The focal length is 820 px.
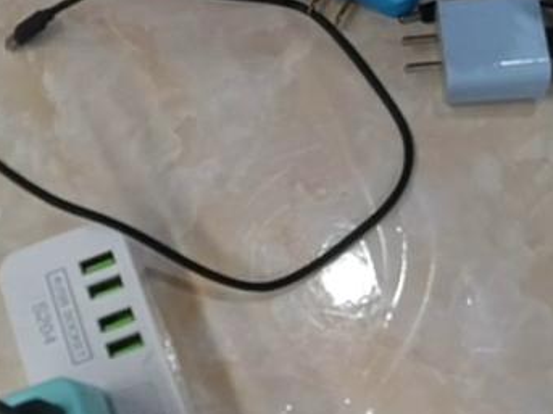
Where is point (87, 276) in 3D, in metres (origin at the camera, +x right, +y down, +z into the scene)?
(-0.067, 0.025, 0.288)

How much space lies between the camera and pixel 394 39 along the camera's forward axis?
1.143 ft

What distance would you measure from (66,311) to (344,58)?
0.156 meters

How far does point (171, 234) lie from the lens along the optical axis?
32.4 centimetres

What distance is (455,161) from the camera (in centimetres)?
33.2

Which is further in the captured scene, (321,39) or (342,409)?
(321,39)

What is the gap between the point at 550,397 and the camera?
303mm

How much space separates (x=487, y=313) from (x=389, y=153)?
0.075 m

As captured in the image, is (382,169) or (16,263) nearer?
(16,263)

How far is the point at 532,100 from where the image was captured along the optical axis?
1.111 ft

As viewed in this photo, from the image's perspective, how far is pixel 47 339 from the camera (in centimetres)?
28.2

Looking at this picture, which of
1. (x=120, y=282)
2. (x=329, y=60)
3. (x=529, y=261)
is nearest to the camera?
(x=120, y=282)

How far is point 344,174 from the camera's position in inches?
13.02

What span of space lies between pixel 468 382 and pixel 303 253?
0.263ft

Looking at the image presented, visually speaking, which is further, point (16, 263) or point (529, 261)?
point (529, 261)

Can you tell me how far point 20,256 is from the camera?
291mm

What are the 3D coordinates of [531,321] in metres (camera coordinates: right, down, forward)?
(0.099, 0.045, 0.312)

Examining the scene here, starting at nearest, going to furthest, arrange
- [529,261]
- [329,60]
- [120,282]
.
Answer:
[120,282] → [529,261] → [329,60]

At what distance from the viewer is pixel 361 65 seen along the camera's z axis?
34.1 centimetres

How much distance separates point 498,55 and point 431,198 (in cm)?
6.3

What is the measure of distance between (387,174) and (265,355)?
0.286 ft

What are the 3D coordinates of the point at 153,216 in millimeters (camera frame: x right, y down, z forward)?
(-49, 4, 326)

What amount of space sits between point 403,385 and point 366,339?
0.074 feet
